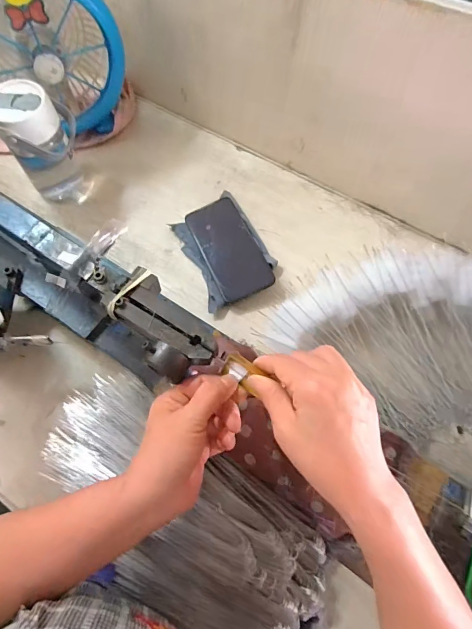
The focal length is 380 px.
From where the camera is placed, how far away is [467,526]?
1.005 ft

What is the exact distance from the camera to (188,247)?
0.553 meters

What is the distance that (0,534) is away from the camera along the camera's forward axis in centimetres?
28.4

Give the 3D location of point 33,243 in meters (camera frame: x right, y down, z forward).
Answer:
(-0.206, -0.072, 0.364)

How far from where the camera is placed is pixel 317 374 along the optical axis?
278mm

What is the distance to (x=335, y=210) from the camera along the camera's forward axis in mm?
600

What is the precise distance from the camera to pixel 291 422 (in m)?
0.277

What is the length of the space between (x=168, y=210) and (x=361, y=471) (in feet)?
1.525

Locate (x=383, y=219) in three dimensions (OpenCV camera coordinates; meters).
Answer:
(0.226, -0.149, 0.595)

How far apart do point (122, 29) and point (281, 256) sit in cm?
44.7

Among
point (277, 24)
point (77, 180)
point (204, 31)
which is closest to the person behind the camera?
point (277, 24)

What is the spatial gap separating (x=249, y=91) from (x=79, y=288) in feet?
1.295

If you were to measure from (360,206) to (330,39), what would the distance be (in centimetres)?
23.9

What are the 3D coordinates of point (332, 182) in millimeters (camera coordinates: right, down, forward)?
(151, -211, 601)

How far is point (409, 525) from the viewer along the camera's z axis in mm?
260

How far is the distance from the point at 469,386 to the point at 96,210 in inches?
22.69

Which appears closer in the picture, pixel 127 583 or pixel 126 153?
pixel 127 583

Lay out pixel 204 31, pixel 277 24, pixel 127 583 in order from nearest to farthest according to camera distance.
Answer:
pixel 127 583
pixel 277 24
pixel 204 31

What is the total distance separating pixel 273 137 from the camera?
59.5cm

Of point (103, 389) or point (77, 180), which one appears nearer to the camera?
point (103, 389)

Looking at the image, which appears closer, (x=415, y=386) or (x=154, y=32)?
(x=415, y=386)

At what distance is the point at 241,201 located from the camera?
59.0cm

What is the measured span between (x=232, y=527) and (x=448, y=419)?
0.287 metres
